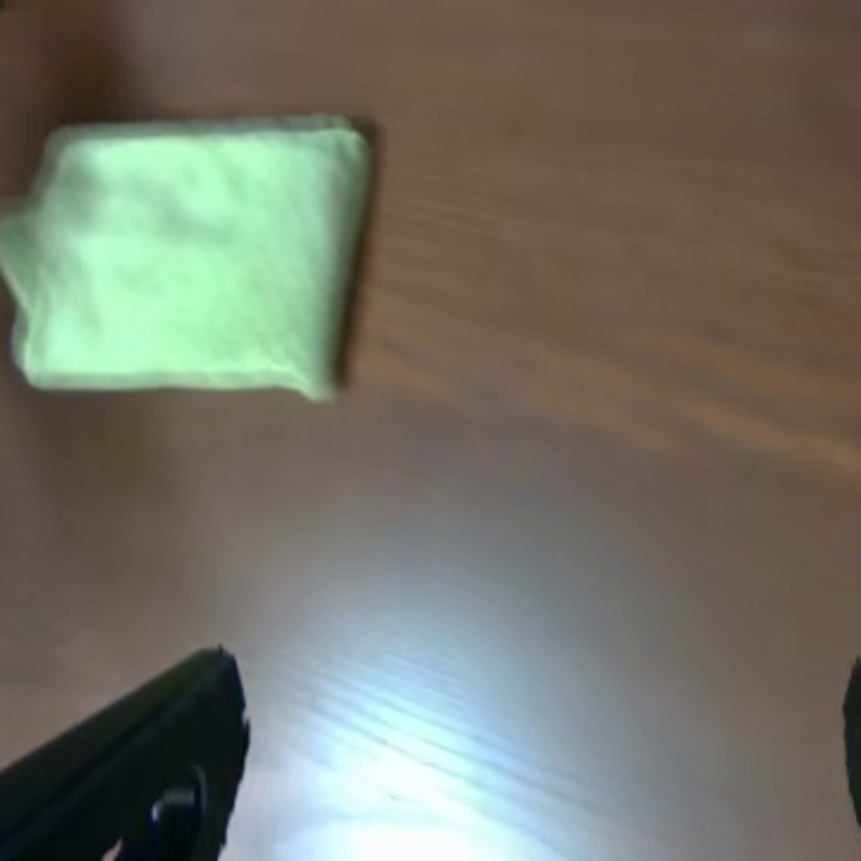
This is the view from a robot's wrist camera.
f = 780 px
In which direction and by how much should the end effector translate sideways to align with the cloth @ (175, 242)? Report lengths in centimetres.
16.5 to the left
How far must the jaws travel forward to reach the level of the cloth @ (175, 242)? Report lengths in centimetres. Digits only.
28.1
